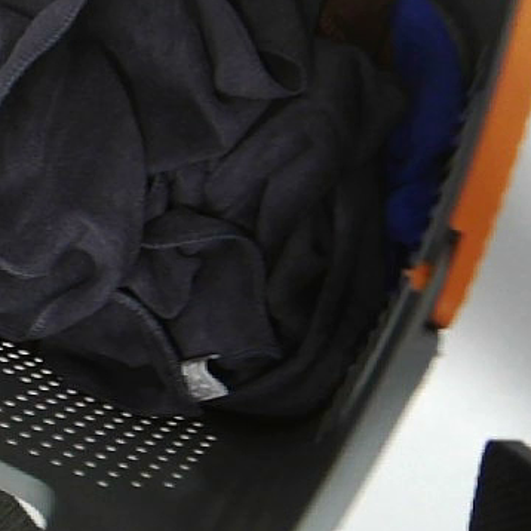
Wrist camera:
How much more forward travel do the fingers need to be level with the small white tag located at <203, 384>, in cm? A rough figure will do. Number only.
21
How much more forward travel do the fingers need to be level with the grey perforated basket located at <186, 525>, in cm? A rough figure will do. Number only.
12
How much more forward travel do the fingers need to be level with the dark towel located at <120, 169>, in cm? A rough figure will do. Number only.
21
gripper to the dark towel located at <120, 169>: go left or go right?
left
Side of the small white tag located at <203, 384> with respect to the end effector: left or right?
right
